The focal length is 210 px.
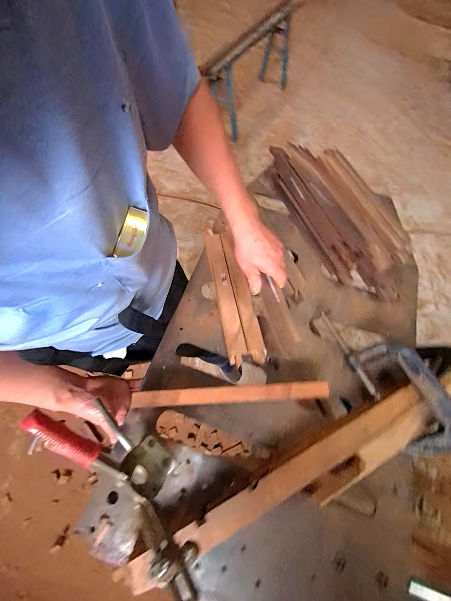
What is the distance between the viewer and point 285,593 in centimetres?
31.8

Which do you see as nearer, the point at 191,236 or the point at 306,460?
the point at 306,460

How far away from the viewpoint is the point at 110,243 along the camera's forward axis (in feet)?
0.64

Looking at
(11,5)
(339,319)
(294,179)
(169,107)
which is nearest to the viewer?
(11,5)

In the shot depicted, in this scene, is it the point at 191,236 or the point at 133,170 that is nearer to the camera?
the point at 133,170

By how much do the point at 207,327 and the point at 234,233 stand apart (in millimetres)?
202

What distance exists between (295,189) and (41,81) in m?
0.51

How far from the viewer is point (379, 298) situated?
0.46 m

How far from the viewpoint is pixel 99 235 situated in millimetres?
179

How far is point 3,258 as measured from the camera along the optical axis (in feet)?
0.48

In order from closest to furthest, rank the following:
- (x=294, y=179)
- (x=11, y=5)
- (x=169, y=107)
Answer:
(x=11, y=5)
(x=169, y=107)
(x=294, y=179)

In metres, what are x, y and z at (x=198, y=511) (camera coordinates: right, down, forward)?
(-0.043, 0.342, 0.342)

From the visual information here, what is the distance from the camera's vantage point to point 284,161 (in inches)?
21.10

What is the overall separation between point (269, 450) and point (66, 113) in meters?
0.48

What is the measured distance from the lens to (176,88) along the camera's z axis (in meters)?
0.28

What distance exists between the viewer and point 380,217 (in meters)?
0.47

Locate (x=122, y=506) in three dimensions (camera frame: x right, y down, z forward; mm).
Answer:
(-171, 342, 350)

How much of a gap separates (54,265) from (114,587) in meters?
1.80

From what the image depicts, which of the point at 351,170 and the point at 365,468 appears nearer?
the point at 365,468

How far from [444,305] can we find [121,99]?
1.83 m

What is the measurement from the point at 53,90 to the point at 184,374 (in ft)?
1.31

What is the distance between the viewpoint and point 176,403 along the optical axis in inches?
14.60

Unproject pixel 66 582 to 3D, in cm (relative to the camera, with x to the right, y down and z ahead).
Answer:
(-81.9, 145.5, 108.9)
